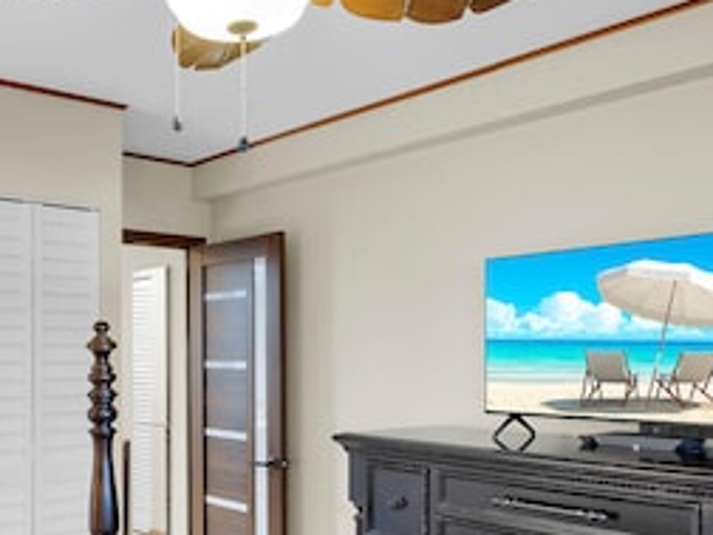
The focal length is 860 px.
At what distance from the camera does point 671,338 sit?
2829 mm

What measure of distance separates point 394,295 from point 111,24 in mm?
1732

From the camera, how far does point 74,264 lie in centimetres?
349

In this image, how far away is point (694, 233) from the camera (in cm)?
304

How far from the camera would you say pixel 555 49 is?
3.23 meters

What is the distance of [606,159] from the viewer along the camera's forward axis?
3.29 metres

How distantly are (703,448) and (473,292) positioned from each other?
3.77 ft

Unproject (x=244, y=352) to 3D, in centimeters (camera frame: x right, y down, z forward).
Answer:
(-59, 44, 434)

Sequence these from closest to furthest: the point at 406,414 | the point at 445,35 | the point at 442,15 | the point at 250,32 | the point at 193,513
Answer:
the point at 250,32 < the point at 442,15 < the point at 445,35 < the point at 406,414 < the point at 193,513

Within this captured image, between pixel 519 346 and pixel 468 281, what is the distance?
515 millimetres

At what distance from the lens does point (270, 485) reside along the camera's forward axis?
13.7 feet

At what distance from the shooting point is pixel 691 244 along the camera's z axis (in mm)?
2807

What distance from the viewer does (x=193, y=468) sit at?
4.60m

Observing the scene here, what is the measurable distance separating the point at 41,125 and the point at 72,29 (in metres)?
0.73

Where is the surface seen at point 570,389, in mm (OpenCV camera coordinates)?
(705, 424, 3039)

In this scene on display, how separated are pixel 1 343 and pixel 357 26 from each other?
180cm

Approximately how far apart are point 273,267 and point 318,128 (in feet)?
2.28

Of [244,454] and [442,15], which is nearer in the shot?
[442,15]

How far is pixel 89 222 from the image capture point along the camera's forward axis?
11.7 ft

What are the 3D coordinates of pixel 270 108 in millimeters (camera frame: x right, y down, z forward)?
(-398, -684, 3799)

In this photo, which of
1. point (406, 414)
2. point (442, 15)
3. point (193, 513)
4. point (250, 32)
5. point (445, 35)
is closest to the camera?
point (250, 32)

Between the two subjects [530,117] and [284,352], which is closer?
[530,117]
